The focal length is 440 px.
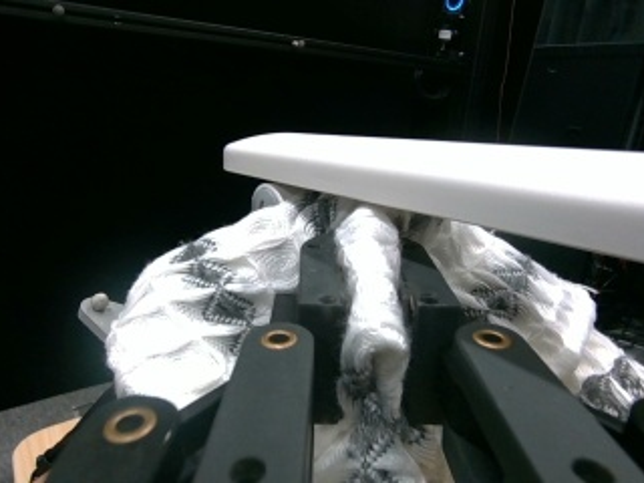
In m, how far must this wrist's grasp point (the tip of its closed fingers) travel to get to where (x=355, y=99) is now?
1.314

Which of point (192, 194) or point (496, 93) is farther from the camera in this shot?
point (496, 93)

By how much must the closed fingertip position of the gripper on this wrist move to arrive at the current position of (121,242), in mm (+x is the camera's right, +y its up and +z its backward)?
(-508, 4, -974)

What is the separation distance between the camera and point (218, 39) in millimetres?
1001

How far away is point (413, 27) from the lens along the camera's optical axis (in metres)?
1.377

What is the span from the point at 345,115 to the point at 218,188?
0.456m

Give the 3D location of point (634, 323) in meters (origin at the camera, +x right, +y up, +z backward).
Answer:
(1.338, -0.349, -1.866)

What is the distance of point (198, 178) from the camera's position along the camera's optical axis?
114.0 centimetres

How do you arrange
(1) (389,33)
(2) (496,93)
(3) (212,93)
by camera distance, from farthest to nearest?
(2) (496,93)
(1) (389,33)
(3) (212,93)

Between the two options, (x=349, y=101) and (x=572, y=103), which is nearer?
(x=349, y=101)

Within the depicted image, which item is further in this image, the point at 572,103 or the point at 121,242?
the point at 572,103

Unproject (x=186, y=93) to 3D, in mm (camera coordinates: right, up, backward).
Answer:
(-326, 355, -1045)

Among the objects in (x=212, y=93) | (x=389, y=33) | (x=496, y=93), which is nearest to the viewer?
(x=212, y=93)

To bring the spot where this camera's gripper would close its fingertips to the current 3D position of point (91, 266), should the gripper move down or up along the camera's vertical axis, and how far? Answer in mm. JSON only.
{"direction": "down", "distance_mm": 55}

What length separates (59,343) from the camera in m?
1.091

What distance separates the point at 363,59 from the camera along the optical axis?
1.274 meters

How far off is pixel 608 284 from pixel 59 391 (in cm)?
208.5

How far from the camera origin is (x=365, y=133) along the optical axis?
4.662 feet

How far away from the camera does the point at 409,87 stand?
1.465 m

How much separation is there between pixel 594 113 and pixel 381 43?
0.788m

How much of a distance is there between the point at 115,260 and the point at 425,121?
3.692 ft

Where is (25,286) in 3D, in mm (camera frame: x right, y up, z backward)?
(-686, -105, -999)

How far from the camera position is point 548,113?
1.585m

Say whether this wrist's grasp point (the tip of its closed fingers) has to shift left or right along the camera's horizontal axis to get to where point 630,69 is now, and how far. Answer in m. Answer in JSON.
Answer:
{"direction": "right", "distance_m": 0.978}

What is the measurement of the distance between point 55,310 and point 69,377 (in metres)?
0.204

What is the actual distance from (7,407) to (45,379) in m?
0.104

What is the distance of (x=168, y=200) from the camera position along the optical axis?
1.117 meters
